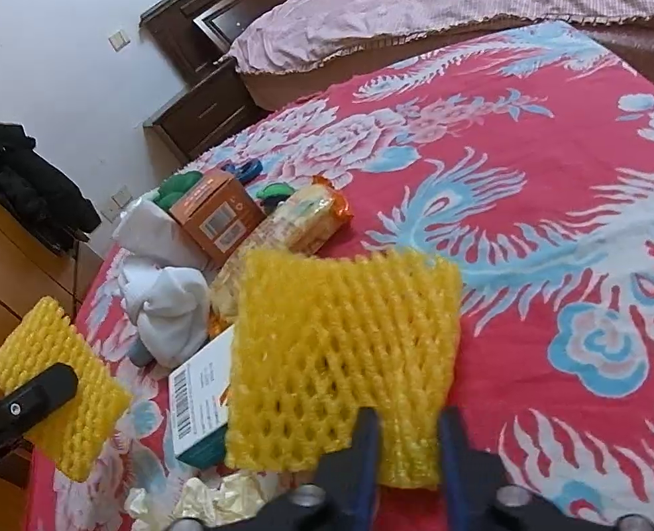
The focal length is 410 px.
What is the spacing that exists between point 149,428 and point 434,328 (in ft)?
0.586

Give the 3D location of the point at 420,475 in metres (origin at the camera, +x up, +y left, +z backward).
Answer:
(-0.060, -0.025, -0.103)

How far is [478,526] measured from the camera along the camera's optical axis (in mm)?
61

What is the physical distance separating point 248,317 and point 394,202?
0.119 meters

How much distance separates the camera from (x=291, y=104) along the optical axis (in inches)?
17.33

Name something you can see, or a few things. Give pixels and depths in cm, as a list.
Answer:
- white barcoded card (199,400): 16.6 cm

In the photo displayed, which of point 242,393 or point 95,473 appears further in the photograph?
point 95,473

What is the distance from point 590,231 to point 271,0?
2.209m

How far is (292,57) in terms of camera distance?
129.2cm

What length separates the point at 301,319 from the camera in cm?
12.5

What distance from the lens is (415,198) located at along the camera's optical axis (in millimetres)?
209

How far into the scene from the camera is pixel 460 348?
13.7 cm

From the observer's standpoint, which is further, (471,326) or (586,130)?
(586,130)

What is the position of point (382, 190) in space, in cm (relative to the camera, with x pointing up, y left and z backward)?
(4.3, -3.1, -23.0)

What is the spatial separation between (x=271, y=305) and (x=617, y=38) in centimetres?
69.5

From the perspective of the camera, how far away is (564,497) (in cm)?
8.5

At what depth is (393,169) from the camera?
0.240 m

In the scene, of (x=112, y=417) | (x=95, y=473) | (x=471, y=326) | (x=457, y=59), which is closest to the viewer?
(x=471, y=326)
